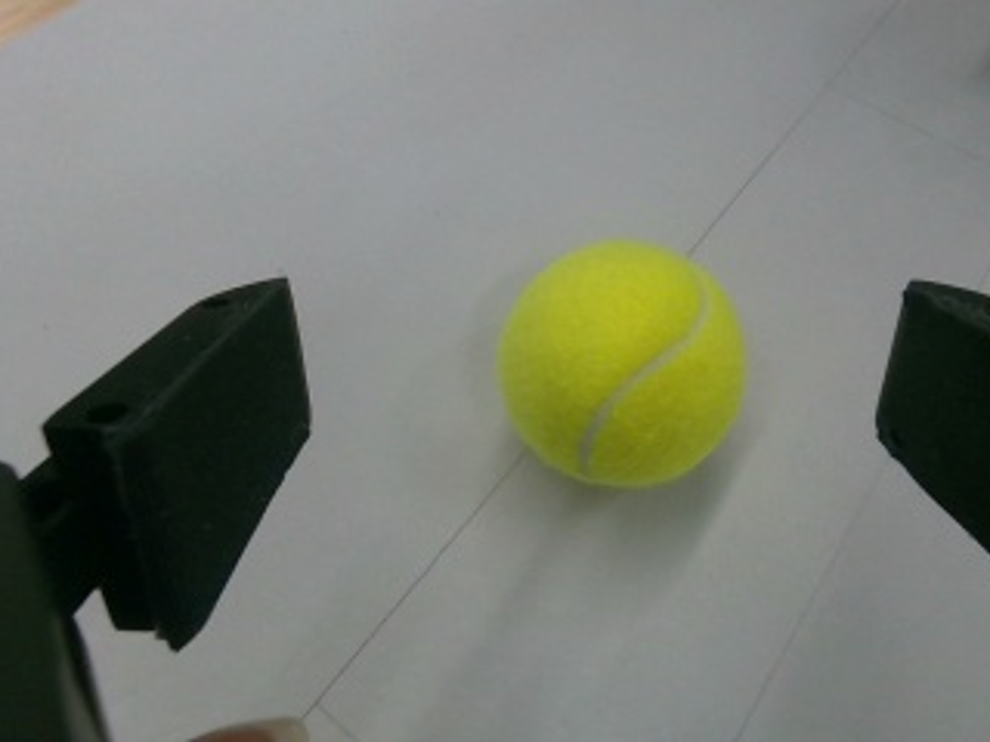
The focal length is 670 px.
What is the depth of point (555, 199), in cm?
25.7
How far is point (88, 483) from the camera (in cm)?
6.4
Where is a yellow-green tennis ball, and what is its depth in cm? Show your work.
Location: (620, 341)
Edges: (499, 363), (744, 363)
Apparent size = 744 - 499 = 245 px
Physical size ≈ 6.2 cm
Distance = focal length * physical size / apparent size = 670 * 6.2 / 245 = 17.0 cm
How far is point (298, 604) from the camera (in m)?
0.184
